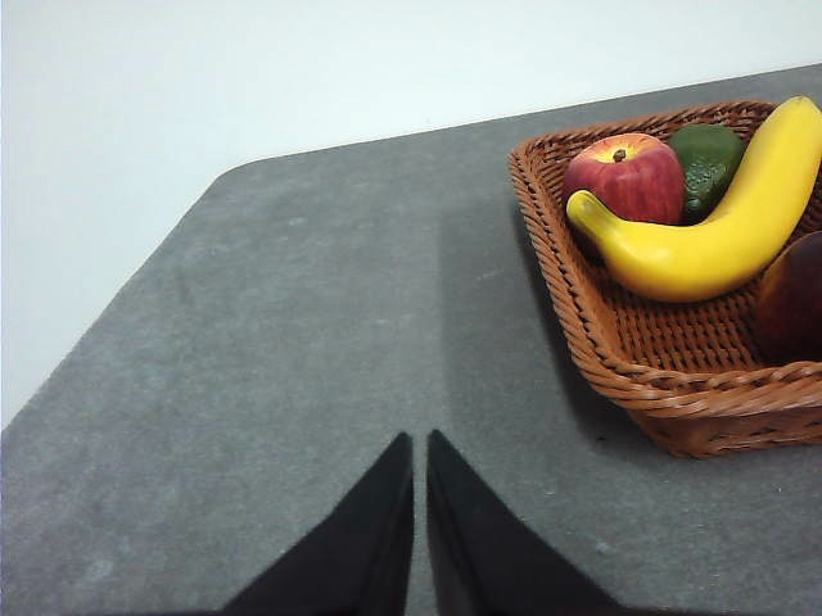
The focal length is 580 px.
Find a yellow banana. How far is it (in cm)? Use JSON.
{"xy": [698, 262], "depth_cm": 28.9}
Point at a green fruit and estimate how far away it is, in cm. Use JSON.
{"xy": [709, 150], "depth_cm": 35.9}
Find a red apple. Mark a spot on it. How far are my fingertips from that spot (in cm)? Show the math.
Where the fingertips would meet: pixel (425, 448), depth ≈ 12.3 cm
Red apple: pixel (632, 170), depth ≈ 32.4 cm
Forward = object depth - fingertip depth = 32.4 - 12.3 = 20.1 cm
Right of the fingertips ≈ 11.6 cm
Down from the fingertips ≈ -10.7 cm
Total distance = √(forward² + right² + down²) = √(20.1² + 11.6² + (-10.7)²) = 25.6 cm
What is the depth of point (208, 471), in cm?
29.2
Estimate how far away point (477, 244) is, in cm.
44.5
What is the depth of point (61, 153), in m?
0.727
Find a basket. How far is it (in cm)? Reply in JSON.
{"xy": [629, 339], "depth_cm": 30.7}
